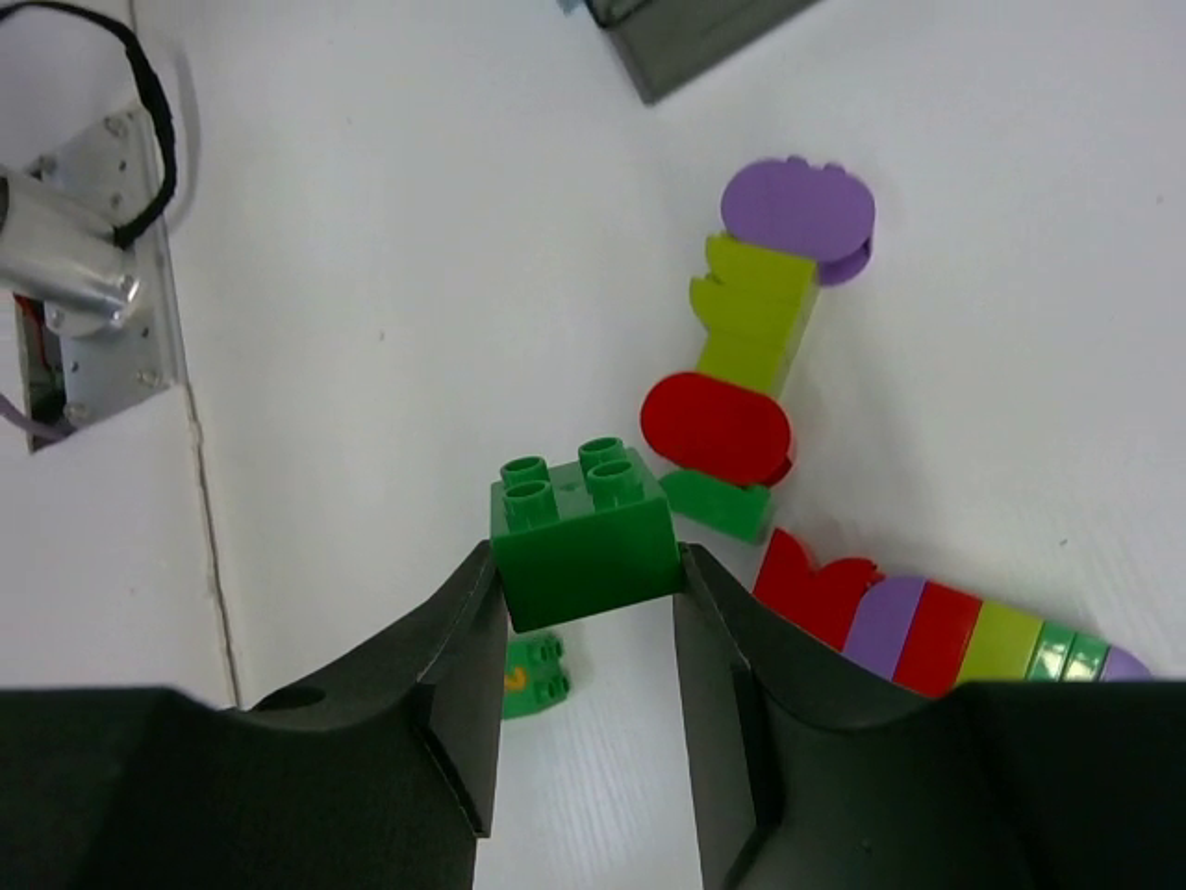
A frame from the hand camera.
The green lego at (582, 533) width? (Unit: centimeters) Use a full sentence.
The estimated width of the green lego at (582, 533) is 3.1 cm.
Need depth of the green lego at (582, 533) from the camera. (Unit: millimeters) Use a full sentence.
In this image, the depth of the green lego at (582, 533) is roughly 125 mm.
